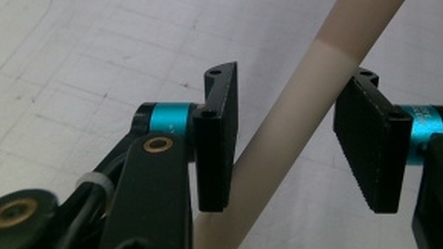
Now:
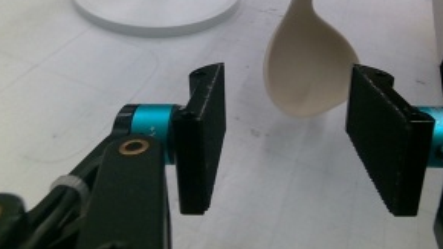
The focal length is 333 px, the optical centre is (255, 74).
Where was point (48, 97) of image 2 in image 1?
out of view
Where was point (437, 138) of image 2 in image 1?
on the gripper
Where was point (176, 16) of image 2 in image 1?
out of view
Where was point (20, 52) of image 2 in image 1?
out of view
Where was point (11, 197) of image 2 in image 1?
on the gripper
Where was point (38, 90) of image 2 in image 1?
out of view
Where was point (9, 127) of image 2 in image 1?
out of view
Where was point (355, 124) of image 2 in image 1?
on the gripper
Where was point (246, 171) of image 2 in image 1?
hidden
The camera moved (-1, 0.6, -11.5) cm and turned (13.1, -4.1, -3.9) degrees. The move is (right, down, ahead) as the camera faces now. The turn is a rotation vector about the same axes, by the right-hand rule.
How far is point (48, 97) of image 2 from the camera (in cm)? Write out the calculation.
In image 1: out of view, so can't triangulate
Estimated depth ≈ 28.0 cm
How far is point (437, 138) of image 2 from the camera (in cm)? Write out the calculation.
In image 1: it moves with the camera, so can't triangulate
Estimated depth ≈ 7.8 cm
